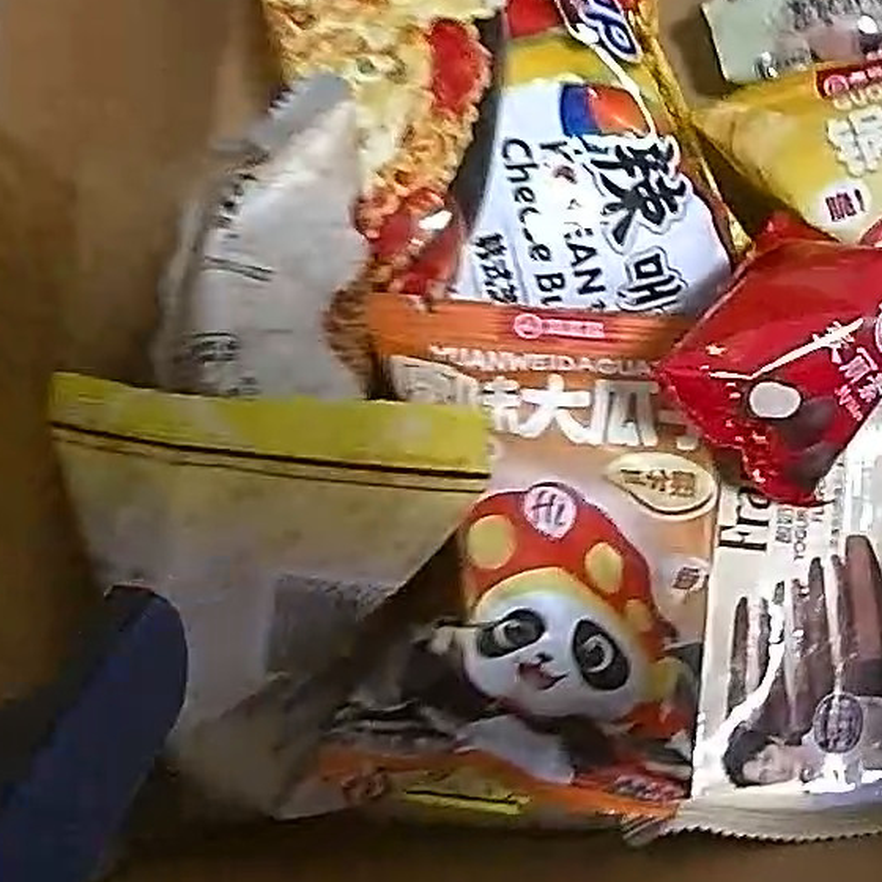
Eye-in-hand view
- Which way should the gripper drift, right or left, to bump into the small red packet at pixel (815, 329)?
(A) left
(B) right
- (B)
- If the small red packet at pixel (815, 329) must leave the photo by the nearest side, which way does it travel, right or left?
(A) left
(B) right
- (B)
